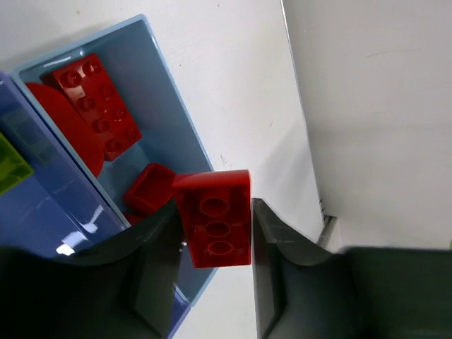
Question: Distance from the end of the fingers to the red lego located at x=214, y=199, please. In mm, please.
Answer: ~28 millimetres

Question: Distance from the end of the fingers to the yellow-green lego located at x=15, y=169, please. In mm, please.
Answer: ~107 millimetres

